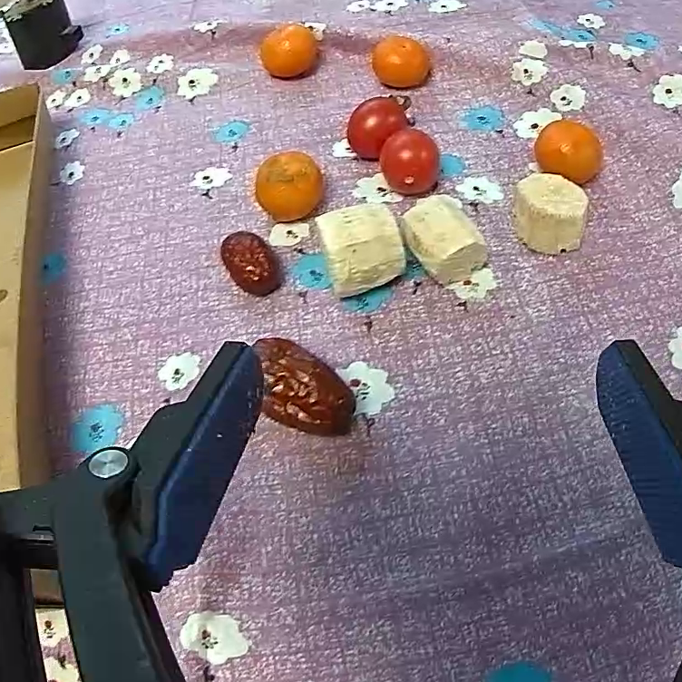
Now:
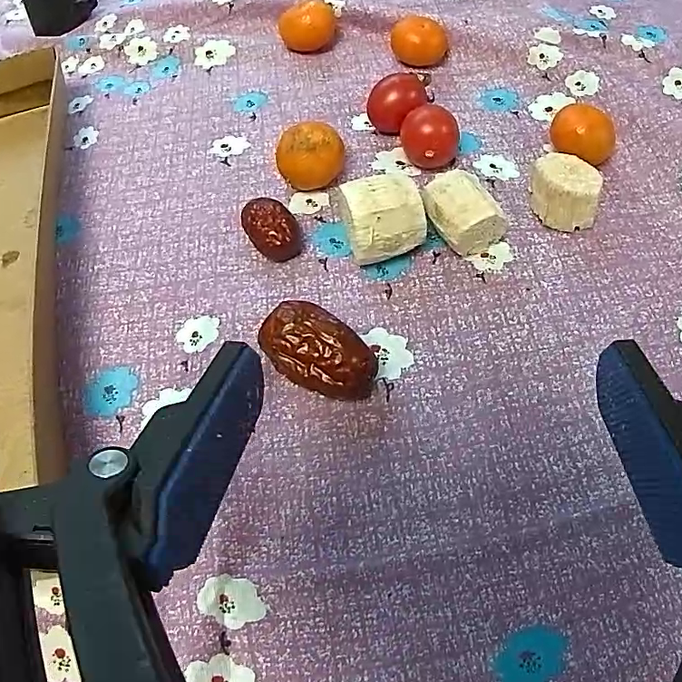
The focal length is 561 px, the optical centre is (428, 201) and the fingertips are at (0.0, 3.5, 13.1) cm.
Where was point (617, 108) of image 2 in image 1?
[604, 122]
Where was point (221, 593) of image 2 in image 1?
[204, 629]
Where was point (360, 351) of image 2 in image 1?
[337, 389]
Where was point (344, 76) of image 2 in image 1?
[326, 101]
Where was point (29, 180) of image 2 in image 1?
[15, 216]
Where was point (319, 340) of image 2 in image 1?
[294, 379]
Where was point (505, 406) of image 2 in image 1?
[488, 439]
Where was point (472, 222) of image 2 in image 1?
[451, 251]
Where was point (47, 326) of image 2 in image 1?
[35, 364]
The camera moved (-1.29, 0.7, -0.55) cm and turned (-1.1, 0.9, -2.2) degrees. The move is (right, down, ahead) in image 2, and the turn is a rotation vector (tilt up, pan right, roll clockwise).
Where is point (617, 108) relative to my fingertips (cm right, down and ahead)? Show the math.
Same point in image 1: (604, 122)
Lens distortion: too large to triangulate
Depth by eye ~ 29.3 cm
Right of the camera ~ 10.4 cm
Down from the camera ~ -5.1 cm
Offset = (right, down, depth) - fingertips = (10.4, -5.1, 29.3) - (0.0, 3.5, 13.1) = (10.4, -8.6, 16.2) cm
Between the fingers? no
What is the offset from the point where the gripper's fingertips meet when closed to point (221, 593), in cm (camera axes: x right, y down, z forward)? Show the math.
Same point in image 1: (204, 629)
Lens distortion: too large to triangulate
Depth by eye ~ 13.4 cm
Right of the camera ~ -6.4 cm
Down from the camera ~ 12.2 cm
Offset = (right, down, depth) - fingertips = (-6.4, 12.2, 13.4) - (0.0, 3.5, 13.1) = (-6.4, 8.7, 0.3) cm
Between the fingers? no
